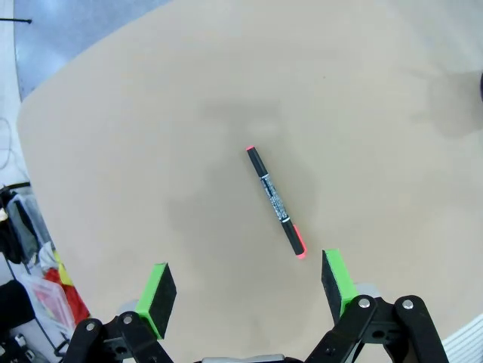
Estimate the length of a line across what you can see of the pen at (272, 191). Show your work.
Actual size: about 13.6 cm
Opposite edges: (250, 145), (304, 256)
Size in pixels = sqrt((304 - 250)^2 + (256 - 145)^2) = 123 px
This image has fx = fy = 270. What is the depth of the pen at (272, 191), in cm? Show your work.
Depth = focal length * actual size / size in pixels = 270 * 13.6 / 123 = 29.9 cm
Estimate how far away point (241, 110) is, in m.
0.287
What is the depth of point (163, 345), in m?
0.332
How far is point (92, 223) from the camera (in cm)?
31.5
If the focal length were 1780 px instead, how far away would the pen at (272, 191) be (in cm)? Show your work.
Depth = focal length * actual size / size in pixels = 1780 * 13.6 / 123 = 196.8 cm
